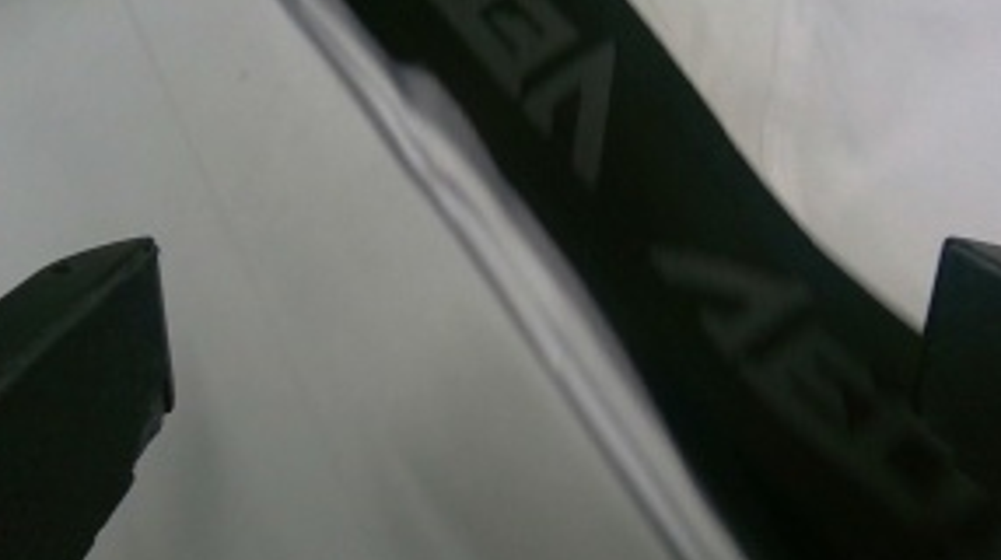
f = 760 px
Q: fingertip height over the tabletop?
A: The drop is 2.4cm.
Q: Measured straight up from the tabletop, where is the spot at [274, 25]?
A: It's 0.0cm up.
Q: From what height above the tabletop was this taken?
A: It's 13.2cm up.
